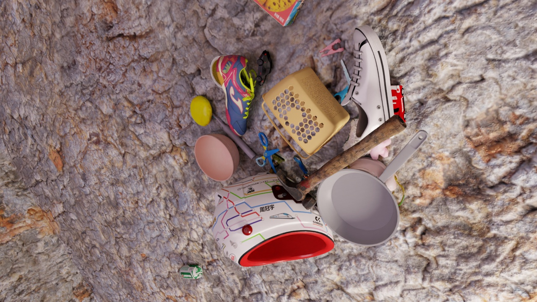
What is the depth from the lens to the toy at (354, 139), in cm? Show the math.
Edge pixels: (345, 141), (388, 155)
Physical size across the view ≈ 10.5 cm
Apparent size = √((388 - 345)² + (155 - 141)²) = 45 px
Focal length ≈ 380 px
Distance = focal length × physical size / apparent size = 380 × 10.5 / 45 = 88.7 cm
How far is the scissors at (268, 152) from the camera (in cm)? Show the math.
Edge pixels: (259, 132), (275, 173)
Physical size across the view ≈ 12.5 cm
Apparent size = √((275 - 259)² + (173 - 132)²) = 44 px
Distance = focal length × physical size / apparent size = 380 × 12.5 / 44 = 108.0 cm
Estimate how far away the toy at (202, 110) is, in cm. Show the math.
Edge pixels: (200, 95), (200, 125)
Physical size across the view ≈ 9.1 cm
Apparent size = 125 - 95 = 30 px
Distance = focal length × physical size / apparent size = 380 × 9.1 / 30 = 115.3 cm
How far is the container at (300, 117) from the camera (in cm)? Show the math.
Edge pixels: (279, 81), (328, 140)
Physical size across the view ≈ 18.5 cm
Apparent size = √((328 - 279)² + (140 - 81)²) = 77 px
Distance = focal length × physical size / apparent size = 380 × 18.5 / 77 = 91.3 cm
